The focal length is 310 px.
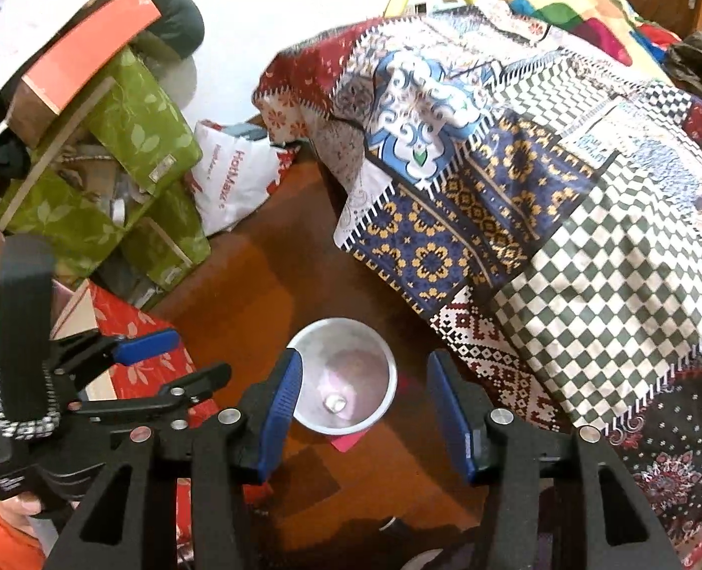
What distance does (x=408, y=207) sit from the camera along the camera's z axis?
305mm

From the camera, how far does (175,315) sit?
780 millimetres

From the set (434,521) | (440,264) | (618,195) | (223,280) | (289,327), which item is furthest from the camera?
(223,280)

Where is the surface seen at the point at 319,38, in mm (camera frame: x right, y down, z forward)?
(-48, -353, 338)

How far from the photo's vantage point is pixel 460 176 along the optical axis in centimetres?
26.8

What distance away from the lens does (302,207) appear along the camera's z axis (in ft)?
2.765

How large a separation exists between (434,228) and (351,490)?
1.794ft

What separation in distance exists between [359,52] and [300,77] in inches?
4.56

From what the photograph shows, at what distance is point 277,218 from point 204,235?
225 mm

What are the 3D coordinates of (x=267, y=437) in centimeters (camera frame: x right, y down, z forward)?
(-2.3, 4.1, 7.5)

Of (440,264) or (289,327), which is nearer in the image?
(440,264)

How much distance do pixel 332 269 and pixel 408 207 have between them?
1.500ft

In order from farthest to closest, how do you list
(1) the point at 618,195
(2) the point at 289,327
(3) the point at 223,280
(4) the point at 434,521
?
(3) the point at 223,280 > (2) the point at 289,327 > (4) the point at 434,521 > (1) the point at 618,195

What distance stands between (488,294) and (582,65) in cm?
43.1

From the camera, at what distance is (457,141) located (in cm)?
25.0

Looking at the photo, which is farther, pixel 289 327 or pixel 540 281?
pixel 289 327

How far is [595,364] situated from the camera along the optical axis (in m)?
0.212

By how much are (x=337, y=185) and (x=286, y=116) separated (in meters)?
0.204

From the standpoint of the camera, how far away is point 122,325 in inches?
19.76

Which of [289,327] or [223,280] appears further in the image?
[223,280]

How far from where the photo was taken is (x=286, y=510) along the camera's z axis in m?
0.539

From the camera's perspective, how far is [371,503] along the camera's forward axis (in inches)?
20.53

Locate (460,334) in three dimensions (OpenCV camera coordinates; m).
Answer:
(0.122, 0.055, 0.327)
